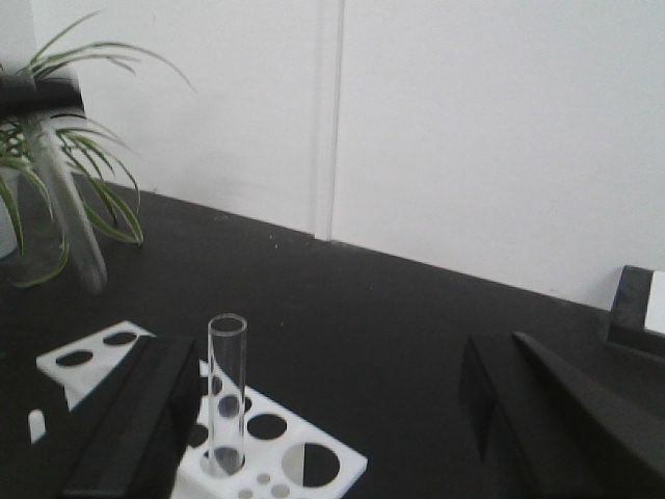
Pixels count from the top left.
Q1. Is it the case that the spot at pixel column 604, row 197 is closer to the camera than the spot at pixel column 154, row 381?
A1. No

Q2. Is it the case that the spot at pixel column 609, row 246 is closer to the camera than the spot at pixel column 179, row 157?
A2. Yes

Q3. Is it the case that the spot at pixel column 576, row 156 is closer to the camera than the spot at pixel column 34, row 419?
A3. No

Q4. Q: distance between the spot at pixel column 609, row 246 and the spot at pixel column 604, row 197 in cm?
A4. 6.5

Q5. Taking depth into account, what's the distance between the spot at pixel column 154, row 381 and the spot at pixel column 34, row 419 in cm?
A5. 29.6

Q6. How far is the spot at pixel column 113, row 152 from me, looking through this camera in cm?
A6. 107.6

